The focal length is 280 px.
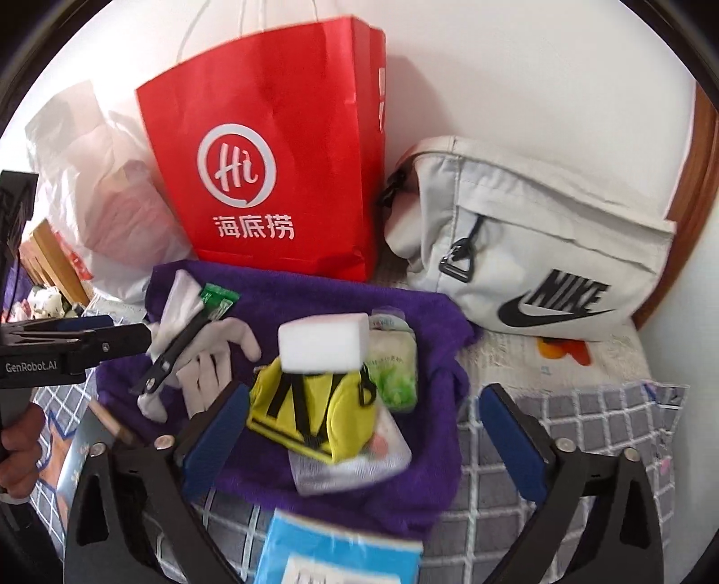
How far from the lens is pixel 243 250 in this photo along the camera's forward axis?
0.911 ft

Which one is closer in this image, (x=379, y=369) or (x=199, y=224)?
(x=379, y=369)

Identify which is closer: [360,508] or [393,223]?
[360,508]

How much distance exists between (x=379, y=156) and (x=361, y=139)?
7.0cm

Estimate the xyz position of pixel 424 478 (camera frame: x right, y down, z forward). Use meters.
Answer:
(0.040, 0.116, 0.158)

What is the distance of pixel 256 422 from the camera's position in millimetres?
197

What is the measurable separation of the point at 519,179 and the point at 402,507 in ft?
0.84

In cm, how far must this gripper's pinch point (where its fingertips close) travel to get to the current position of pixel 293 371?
5.6

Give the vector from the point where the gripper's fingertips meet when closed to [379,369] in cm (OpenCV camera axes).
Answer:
(1.0, 1.5, 9.0)

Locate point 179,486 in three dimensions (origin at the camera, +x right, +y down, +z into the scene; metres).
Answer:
(-0.050, 0.048, 0.050)

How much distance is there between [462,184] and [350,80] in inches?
4.74

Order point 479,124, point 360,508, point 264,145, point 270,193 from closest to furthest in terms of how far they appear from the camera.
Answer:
point 360,508, point 264,145, point 270,193, point 479,124

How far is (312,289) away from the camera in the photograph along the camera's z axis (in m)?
0.28

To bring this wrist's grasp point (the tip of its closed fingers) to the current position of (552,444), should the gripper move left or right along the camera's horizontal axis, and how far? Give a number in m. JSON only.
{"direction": "right", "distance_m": 0.057}

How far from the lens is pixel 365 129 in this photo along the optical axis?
0.19 metres

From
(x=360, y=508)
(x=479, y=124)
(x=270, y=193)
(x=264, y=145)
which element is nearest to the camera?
(x=360, y=508)

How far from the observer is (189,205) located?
24.2 centimetres

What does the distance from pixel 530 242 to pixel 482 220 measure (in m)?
0.05

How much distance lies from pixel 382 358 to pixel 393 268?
5.54 inches

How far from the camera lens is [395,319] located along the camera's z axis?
0.781ft

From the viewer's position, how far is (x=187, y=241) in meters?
0.31

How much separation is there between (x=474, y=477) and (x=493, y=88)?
0.38 meters

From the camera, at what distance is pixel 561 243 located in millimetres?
190

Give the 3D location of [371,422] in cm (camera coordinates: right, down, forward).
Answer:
(0.4, 8.1, 18.1)

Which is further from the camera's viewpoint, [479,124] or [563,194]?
[479,124]

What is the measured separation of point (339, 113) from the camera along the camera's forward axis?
16.3cm

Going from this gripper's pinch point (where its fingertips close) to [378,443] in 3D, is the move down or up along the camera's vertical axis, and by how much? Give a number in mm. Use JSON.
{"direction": "down", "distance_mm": 62}
